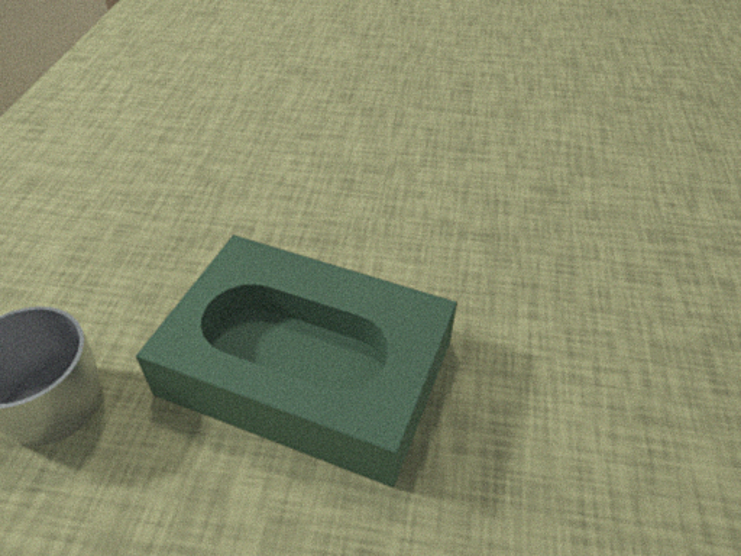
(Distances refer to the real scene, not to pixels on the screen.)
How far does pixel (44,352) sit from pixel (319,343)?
around 12.8 cm
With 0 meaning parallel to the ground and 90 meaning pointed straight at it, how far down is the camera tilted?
around 47°
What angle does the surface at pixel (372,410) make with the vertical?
around 90°
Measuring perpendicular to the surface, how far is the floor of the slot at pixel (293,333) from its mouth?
around 1.9 cm
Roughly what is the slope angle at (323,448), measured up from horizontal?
around 90°
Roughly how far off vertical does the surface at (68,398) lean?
around 4°
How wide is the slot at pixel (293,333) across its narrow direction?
around 4.1 cm
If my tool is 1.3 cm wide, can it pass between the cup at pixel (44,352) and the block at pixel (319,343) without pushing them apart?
yes
